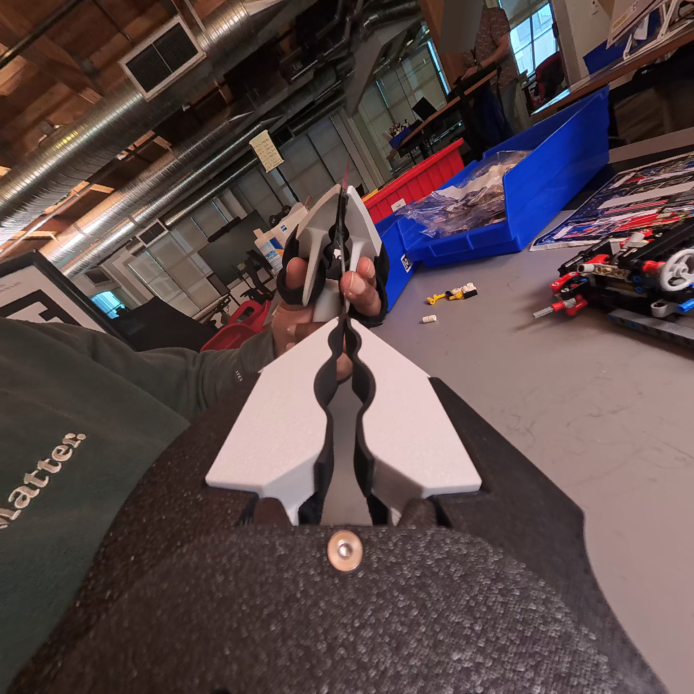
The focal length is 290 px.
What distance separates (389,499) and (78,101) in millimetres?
4926

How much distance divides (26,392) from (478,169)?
0.696m

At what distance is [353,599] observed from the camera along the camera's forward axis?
44 mm

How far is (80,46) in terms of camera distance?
2766 millimetres

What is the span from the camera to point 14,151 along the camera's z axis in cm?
308.5

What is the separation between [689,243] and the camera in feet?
0.593

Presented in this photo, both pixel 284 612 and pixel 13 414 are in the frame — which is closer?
pixel 284 612

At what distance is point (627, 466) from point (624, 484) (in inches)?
0.41

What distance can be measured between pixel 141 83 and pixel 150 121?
1.355 feet

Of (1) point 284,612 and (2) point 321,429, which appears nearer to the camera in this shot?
(1) point 284,612

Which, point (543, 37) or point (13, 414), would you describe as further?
point (543, 37)

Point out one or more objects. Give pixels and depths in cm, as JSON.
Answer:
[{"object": "instruction booklet", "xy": [638, 202], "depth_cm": 33.2}, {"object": "red bin", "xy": [420, 176], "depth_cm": 77.6}]

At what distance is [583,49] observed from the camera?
352.9 cm

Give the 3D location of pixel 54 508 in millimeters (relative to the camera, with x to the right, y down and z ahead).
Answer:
(-187, 103, 186)

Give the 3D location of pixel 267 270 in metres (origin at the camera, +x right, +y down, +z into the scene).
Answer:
(-1.295, -1.236, 4.731)

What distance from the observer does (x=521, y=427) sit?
0.198 metres

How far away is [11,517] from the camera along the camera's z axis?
16.9cm

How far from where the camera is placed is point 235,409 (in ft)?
0.270
